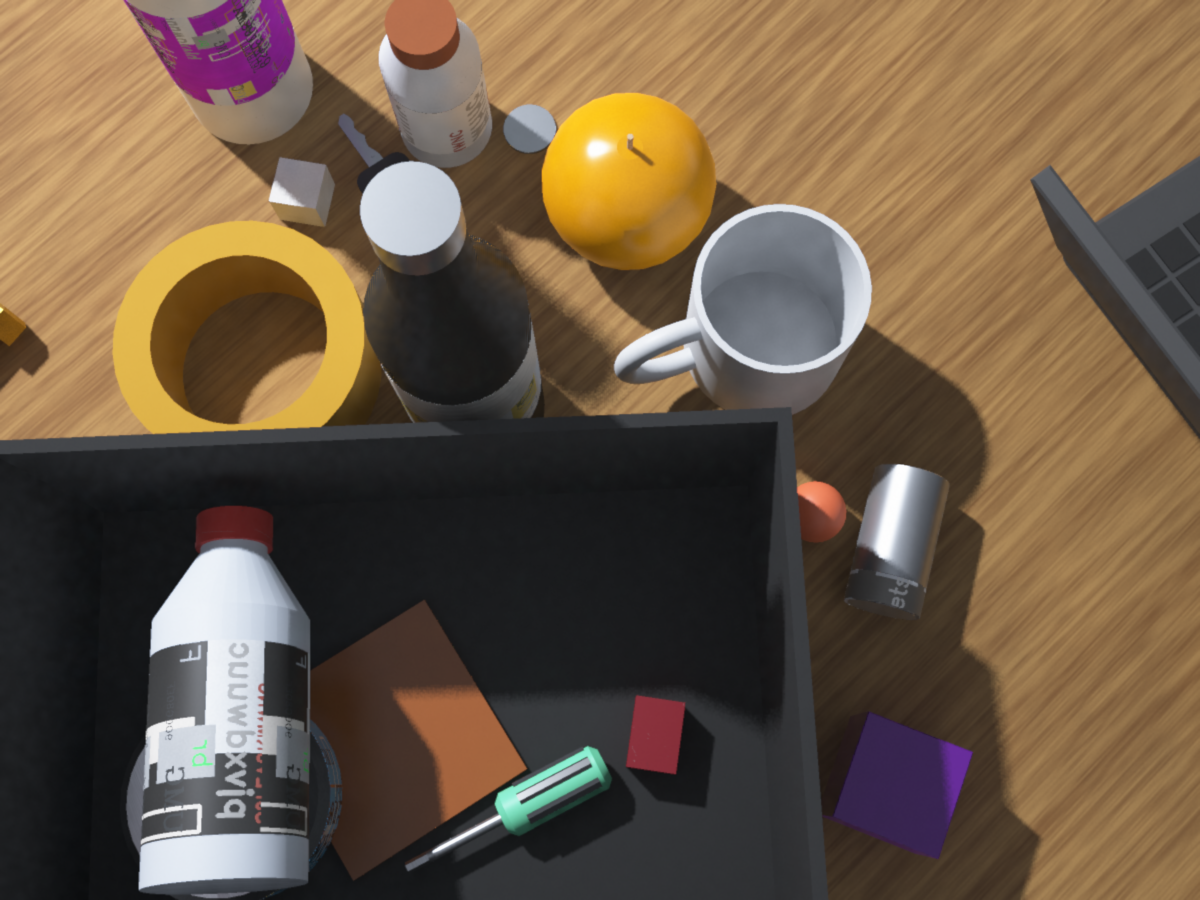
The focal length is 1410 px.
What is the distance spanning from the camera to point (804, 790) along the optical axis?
0.491 meters

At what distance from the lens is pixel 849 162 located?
26.47 inches

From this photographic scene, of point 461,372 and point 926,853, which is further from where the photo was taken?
point 926,853

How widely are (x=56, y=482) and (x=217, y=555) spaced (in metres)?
0.078

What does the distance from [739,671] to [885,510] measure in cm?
9.4

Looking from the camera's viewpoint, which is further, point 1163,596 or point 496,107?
point 496,107

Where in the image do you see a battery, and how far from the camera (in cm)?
(897,541), 59.7 cm

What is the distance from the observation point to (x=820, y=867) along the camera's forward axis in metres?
0.484

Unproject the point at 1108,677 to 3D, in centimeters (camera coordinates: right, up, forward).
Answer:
(22.2, -10.0, 61.6)

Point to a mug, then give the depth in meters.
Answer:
(764, 312), 0.651 meters

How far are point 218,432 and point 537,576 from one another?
0.166 metres

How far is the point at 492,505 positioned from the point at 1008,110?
1.024 feet

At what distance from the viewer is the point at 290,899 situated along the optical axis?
594 millimetres

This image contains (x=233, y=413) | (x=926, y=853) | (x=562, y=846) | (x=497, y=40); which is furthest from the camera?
(x=497, y=40)

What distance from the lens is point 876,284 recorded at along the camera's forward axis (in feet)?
2.160

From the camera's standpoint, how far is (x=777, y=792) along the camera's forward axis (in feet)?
1.868

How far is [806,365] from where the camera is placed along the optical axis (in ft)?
1.872

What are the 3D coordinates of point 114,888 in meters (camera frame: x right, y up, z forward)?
(-0.205, -0.185, 0.596)

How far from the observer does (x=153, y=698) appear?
0.526 metres
